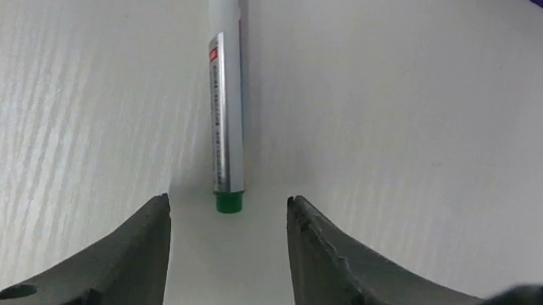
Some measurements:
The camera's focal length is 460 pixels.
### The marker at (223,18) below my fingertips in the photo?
No.

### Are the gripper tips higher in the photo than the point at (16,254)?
Yes.

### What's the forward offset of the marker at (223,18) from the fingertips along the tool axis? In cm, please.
Approx. 4.6 cm.

